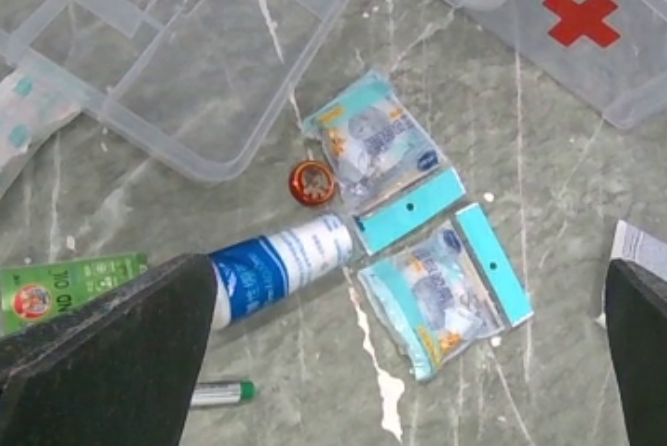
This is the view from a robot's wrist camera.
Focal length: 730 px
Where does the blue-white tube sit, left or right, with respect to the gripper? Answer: Easy: left.
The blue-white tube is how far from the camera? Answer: Looks like 0.356 m.
